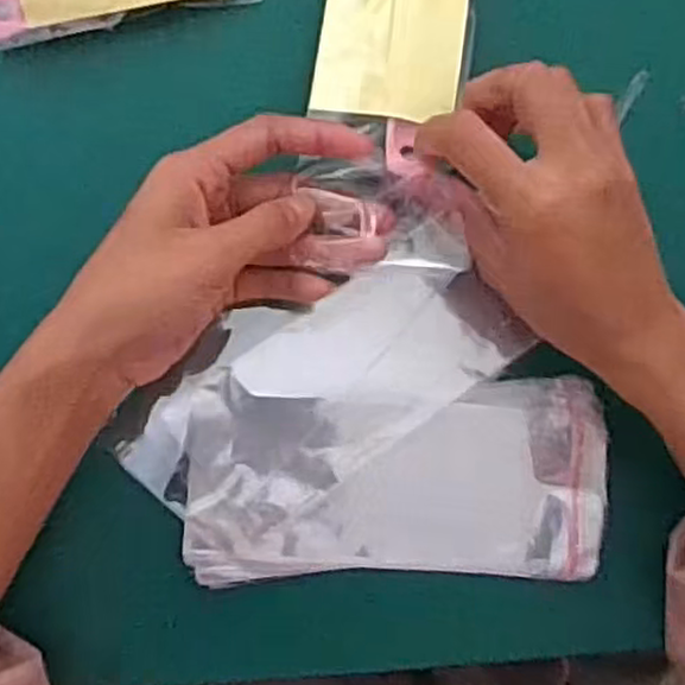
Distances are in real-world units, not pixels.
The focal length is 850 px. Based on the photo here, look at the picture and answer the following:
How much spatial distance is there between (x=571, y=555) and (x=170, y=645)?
0.591 ft

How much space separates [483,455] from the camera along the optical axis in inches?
15.29

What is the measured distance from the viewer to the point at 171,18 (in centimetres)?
37.6

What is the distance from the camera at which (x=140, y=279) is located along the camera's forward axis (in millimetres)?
304

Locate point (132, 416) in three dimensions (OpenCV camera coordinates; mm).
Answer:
(-89, 31, 361)

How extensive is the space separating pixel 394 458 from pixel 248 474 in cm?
6.7

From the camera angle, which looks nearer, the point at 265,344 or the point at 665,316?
the point at 665,316

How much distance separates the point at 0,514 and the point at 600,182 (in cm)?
25.5

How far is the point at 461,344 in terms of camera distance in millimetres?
390

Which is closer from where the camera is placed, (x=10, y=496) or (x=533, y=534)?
(x=10, y=496)

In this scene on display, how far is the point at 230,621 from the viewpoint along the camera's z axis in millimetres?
373

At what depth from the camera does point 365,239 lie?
33.3cm

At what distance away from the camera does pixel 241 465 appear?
1.224ft

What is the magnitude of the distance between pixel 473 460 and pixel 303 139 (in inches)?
6.43

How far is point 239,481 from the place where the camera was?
37.3cm

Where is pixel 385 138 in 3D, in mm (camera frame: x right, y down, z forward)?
(18, -85, 353)

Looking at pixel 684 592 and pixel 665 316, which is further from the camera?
pixel 684 592

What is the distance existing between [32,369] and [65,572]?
3.87 inches

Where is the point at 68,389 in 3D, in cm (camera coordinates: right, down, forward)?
(-10.0, 1.7, 31.1)

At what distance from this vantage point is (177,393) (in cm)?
36.9

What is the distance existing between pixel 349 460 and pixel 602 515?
11.6cm
